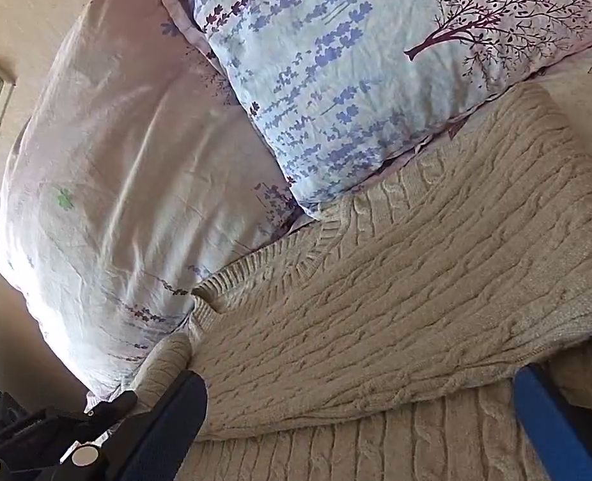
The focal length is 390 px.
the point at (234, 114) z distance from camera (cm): 34
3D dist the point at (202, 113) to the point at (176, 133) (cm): 3
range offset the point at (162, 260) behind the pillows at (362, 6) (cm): 16
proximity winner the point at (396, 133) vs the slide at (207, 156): No slide in this image.
